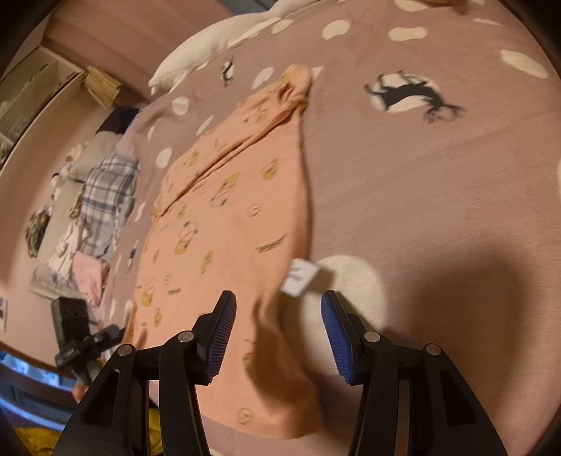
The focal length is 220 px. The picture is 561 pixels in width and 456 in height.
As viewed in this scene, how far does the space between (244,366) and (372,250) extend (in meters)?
0.10

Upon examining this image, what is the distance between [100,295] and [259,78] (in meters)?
0.88

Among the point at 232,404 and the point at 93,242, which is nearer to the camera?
the point at 232,404

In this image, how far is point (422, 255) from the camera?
88mm

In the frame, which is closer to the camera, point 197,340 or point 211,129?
point 197,340

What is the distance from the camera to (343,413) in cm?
8.0

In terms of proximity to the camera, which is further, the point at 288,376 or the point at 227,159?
the point at 227,159

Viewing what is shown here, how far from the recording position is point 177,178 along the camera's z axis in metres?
0.37

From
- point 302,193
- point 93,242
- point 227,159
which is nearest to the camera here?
point 302,193

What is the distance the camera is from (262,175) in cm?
19.2

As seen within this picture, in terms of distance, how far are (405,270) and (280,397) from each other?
94mm

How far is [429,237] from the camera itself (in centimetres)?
8.8

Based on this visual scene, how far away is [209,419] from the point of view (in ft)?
0.40

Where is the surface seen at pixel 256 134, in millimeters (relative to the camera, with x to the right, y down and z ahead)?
(-27, -127, 235)

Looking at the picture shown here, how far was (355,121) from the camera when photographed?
0.492 feet

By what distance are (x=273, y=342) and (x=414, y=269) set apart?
8.7 cm

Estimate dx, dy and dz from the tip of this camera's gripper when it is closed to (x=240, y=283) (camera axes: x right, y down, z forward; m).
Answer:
(-0.029, -0.006, 0.024)

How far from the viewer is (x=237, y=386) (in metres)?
0.12

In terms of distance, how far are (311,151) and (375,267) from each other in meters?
0.11

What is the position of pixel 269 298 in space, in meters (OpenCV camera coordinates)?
(-0.006, 0.035, 0.131)

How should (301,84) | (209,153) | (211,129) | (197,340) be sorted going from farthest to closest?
(211,129) > (209,153) > (301,84) > (197,340)

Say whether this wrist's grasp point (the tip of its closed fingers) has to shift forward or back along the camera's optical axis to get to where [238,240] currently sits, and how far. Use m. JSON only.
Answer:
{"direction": "forward", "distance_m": 0.046}

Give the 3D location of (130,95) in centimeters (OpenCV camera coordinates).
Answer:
(-117.4, -115.4, 110.5)

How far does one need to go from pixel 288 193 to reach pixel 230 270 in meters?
0.07

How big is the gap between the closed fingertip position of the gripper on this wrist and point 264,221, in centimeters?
6.3

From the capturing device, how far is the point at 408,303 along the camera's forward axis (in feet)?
0.28

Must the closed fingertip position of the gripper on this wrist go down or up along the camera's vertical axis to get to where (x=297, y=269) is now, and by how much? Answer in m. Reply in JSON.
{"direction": "up", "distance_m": 0.020}
